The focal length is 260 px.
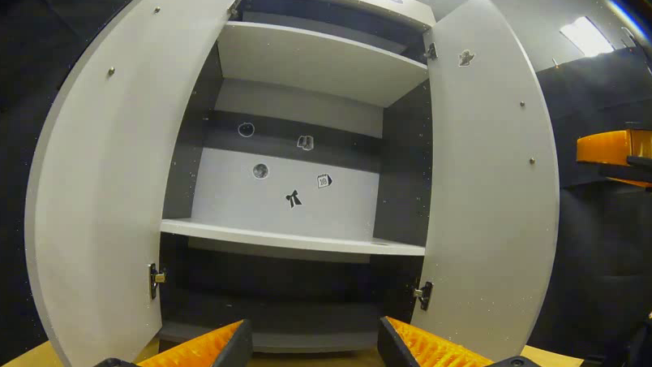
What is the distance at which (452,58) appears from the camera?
1.464ft

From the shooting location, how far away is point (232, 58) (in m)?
0.544

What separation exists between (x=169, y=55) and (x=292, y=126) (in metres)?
0.433

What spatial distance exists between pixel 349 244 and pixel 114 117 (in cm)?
37.0

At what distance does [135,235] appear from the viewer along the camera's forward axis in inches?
9.83

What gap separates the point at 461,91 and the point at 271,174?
19.04 inches

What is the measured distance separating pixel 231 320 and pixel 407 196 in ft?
1.549

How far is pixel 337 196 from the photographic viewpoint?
0.691m

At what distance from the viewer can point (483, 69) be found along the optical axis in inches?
14.16

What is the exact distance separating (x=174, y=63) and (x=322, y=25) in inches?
18.14

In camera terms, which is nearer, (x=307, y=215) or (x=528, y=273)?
(x=528, y=273)

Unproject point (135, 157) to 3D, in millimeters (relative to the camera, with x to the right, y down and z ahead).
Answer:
(-215, -40, 239)

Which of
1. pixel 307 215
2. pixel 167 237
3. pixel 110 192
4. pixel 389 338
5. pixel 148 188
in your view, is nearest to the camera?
pixel 389 338

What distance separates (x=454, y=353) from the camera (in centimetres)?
8.3

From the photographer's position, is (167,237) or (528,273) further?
(167,237)

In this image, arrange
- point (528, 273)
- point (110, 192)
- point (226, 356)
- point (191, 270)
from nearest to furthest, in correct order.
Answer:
point (226, 356), point (110, 192), point (528, 273), point (191, 270)

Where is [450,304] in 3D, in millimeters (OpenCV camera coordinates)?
(202, 215, 345)

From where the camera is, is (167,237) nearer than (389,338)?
No

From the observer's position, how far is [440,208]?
43.8 cm

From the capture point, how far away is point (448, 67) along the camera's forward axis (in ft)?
1.517

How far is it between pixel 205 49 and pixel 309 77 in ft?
1.017

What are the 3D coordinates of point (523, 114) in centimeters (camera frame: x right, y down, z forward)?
(27.6, -12.1, 27.9)

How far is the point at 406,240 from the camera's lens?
1.764 ft
